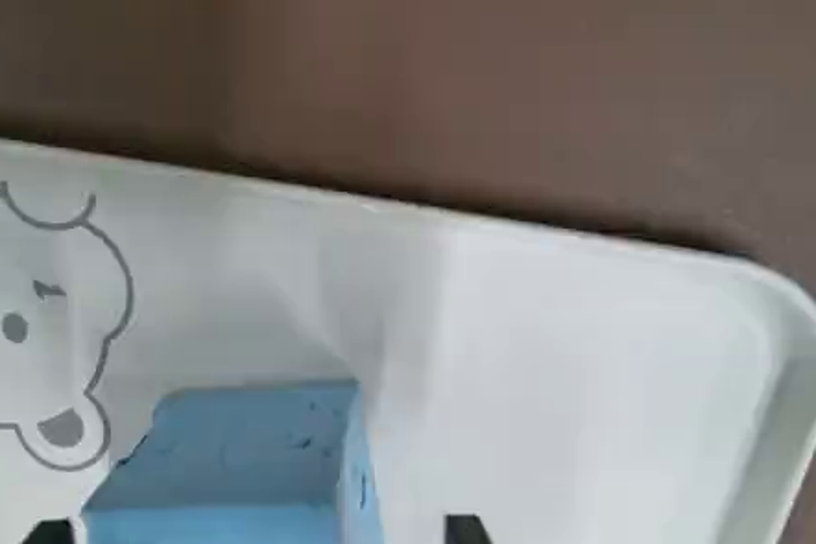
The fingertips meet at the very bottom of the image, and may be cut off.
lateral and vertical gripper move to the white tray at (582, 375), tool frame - Right by 83 mm, up by 26 mm
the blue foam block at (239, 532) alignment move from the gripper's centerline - Left by 5 mm, up by 5 mm
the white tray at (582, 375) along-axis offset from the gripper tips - 39 mm
